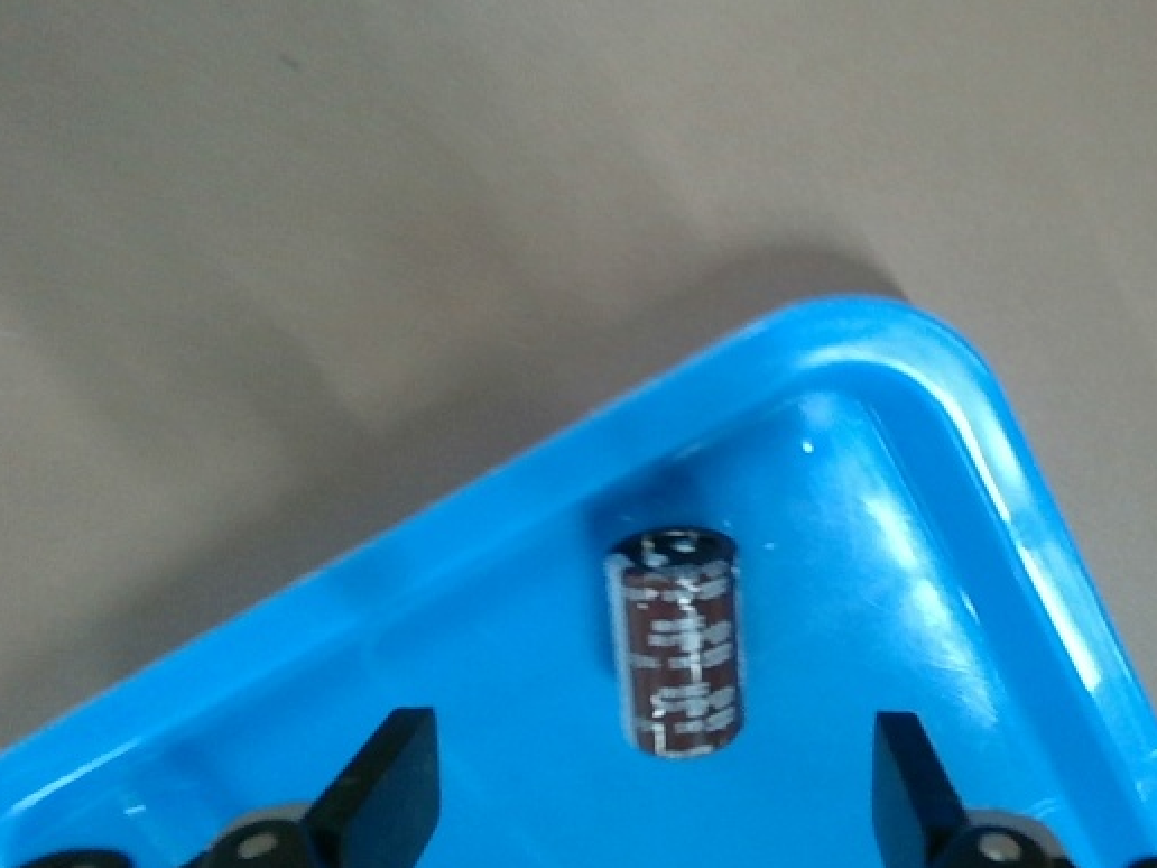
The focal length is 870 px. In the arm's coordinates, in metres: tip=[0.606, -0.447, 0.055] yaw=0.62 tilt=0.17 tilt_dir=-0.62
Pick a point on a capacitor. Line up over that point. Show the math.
Capacitor: pixel (678, 642)
Spot straight below the gripper: (654, 690)
Offset right in the picture ≈ 0.005 m
Offset up in the picture ≈ 0.012 m
Picture right, in the arm's axes = (cos(yaw), sin(yaw)) = (cos(0.62), sin(0.62)) = (0.814, 0.581)
Picture up, in the arm's axes = (-sin(yaw), cos(yaw)) = (-0.581, 0.814)
Move = offset right * picture right + offset up * picture up = 0.005 * (0.814, 0.581) + 0.012 * (-0.581, 0.814) = (-0.003, 0.013) m
Goal = tip + move = (0.606, -0.447) + (-0.003, 0.013) = (0.603, -0.434) m
Distance to move = sqrt((-0.003)^2 + 0.013^2) = 0.013 m
Lined up to begin with (within 0.02 m)? 0.013 < 0.02, so yes
